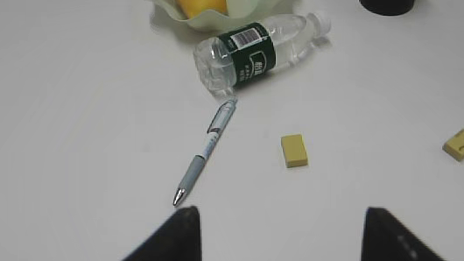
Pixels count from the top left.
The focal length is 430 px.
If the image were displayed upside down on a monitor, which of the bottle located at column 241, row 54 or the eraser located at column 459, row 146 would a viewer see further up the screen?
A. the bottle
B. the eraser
B

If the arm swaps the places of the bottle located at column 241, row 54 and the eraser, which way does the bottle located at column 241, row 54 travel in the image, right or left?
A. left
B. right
B

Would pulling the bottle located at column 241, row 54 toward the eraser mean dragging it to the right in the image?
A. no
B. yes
B

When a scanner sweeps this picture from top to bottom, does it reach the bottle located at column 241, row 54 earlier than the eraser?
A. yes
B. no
A

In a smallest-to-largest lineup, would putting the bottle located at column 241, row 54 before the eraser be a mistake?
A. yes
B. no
A

